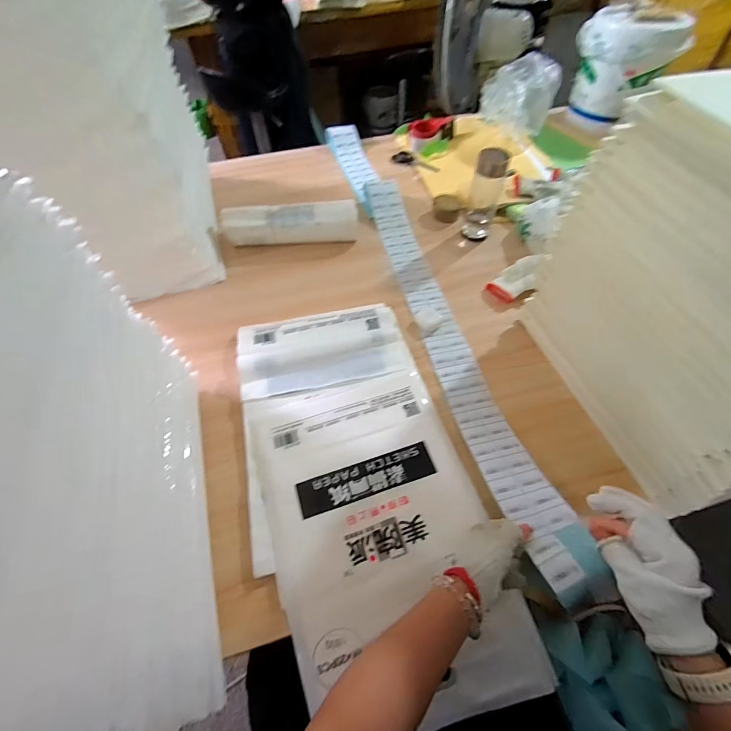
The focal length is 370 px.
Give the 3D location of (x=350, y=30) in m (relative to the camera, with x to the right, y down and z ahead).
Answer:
(-0.082, -1.855, 2.045)

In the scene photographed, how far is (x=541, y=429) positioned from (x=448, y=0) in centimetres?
116.2

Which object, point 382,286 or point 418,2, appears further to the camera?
point 418,2

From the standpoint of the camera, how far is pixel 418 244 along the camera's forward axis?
877 mm

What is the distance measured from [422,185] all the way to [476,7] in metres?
0.608

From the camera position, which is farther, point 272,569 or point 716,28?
point 716,28

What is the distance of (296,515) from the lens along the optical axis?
0.518m

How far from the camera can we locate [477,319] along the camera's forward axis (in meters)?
0.771

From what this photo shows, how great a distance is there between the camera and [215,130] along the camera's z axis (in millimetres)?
2234

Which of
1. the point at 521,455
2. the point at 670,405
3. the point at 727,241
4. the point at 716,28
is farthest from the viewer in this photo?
the point at 716,28

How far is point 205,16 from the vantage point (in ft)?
5.409

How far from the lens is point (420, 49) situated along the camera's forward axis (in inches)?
83.04

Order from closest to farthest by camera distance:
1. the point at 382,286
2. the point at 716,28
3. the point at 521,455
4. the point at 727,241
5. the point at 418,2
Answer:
the point at 727,241 < the point at 521,455 < the point at 382,286 < the point at 716,28 < the point at 418,2

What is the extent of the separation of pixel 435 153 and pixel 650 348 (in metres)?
0.850

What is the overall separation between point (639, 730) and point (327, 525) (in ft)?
2.797

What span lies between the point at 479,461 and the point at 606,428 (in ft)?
0.739

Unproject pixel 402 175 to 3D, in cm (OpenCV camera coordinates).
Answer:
(10.4, -54.0, 104.9)

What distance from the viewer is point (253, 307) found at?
2.658ft

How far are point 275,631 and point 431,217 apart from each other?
0.882 m

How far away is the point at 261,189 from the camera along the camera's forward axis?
3.677 ft

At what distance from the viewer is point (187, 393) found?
572 millimetres

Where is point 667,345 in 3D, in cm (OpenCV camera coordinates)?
(36.3, -2.4, 44.4)

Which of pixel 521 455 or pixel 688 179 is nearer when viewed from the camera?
pixel 688 179
